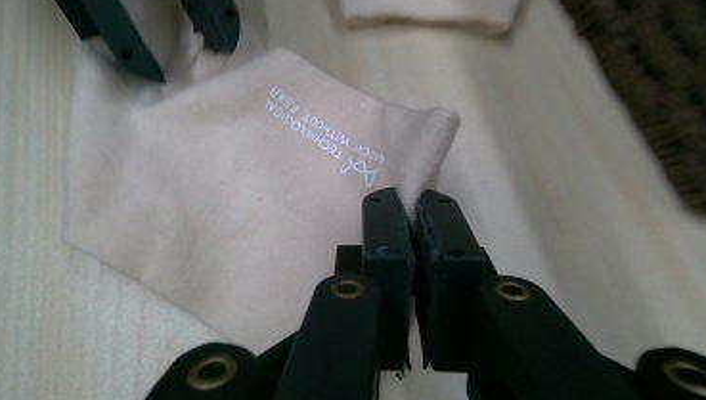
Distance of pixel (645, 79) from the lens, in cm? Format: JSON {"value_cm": 13.6}
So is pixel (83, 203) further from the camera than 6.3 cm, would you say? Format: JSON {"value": true}
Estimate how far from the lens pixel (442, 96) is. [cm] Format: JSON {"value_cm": 14.8}
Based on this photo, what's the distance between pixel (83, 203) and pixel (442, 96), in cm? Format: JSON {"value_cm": 11.6}
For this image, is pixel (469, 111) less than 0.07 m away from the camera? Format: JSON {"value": false}
